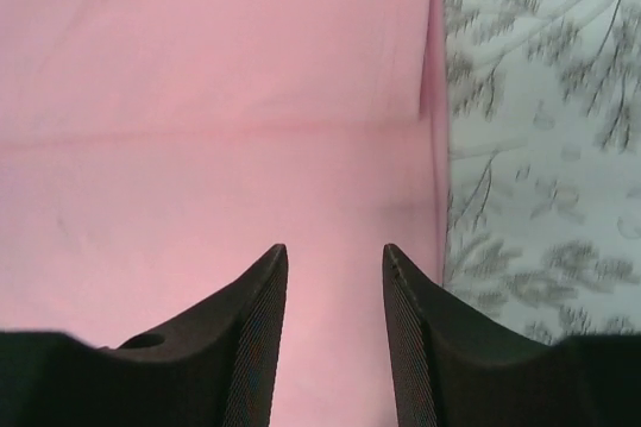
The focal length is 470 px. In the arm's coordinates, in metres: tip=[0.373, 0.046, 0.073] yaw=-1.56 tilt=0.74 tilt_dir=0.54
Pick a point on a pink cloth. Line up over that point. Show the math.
Pink cloth: pixel (190, 93)
Spot straight below the gripper: (397, 204)
Offset right in the image ≈ -0.113 m
Offset up in the image ≈ 0.046 m
Image right, in the arm's axes = (cos(yaw), sin(yaw)) = (cos(-1.56), sin(-1.56)) = (0.011, -1.000)
Image up, in the arm's axes = (-sin(yaw), cos(yaw)) = (1.000, 0.011)
Move = offset right × image right + offset up × image up = -0.113 × (0.011, -1.000) + 0.046 × (1.000, 0.011) = (0.045, 0.114) m
Target = tip + move = (0.373, 0.046) + (0.045, 0.114) = (0.418, 0.160) m
Distance to move = √(0.045² + 0.114²) = 0.123 m
Already lined up (within 0.02 m)? 0.123 ≥ 0.02, so no
